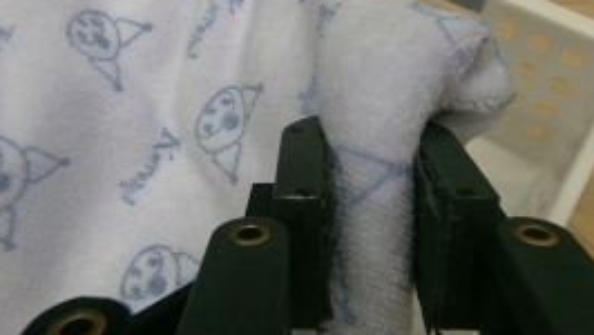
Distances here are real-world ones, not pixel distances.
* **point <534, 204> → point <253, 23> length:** 131 mm
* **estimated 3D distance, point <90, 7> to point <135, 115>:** 39 mm
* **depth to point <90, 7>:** 150 mm
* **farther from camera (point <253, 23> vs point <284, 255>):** point <253, 23>
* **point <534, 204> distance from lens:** 189 mm
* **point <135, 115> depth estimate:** 143 mm
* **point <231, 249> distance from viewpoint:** 68 mm
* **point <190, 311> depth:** 57 mm
